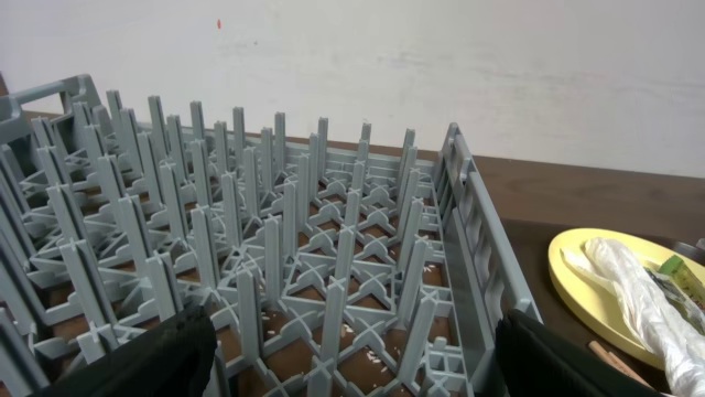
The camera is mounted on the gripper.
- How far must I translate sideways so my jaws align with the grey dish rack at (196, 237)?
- 11.9 centimetres to the left.
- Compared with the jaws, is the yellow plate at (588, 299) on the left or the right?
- Right.
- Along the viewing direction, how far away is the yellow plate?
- 34.4 centimetres.
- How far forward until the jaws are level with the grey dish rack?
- 15.6 centimetres.
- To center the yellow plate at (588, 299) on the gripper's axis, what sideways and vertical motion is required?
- 22.7 centimetres to the right, 16.7 centimetres down.
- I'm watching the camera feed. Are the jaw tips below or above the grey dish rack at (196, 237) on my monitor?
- Below.
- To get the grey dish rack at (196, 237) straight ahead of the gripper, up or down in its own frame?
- Down.
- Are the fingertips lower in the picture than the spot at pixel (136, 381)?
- No.
